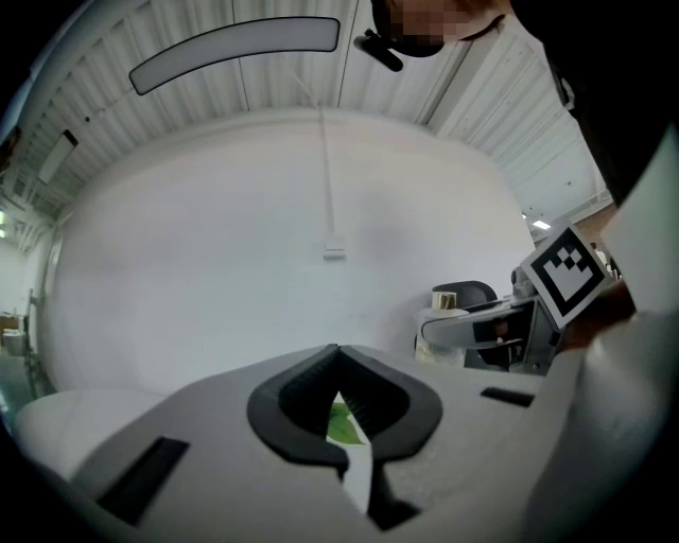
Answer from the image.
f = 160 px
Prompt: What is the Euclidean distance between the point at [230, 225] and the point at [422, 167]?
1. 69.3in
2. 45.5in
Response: 2

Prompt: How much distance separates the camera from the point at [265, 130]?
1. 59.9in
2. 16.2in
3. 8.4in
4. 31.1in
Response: 4

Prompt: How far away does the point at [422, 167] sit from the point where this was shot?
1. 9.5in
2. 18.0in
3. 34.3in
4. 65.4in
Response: 3

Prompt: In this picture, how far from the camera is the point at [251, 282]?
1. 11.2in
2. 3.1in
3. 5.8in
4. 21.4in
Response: 4

